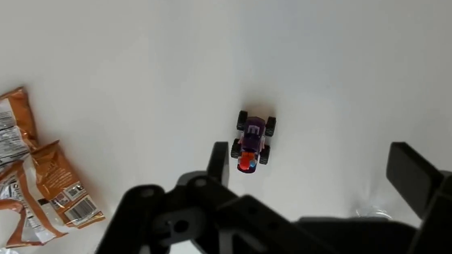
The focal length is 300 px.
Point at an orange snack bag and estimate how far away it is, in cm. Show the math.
Pixel: (38, 189)
Opposite edges: (25, 159), (57, 237)
Size in the image = √((57 - 25)² + (237 - 159)²) = 84 px
Real size ≈ 12.3 cm
Distance from the camera = focal length × real size / size in the image = 300 × 12.3 / 84 = 43.9 cm
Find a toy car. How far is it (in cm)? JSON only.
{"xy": [256, 129], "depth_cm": 37.6}
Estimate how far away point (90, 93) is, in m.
0.44
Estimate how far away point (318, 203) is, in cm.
42.7
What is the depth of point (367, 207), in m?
0.42
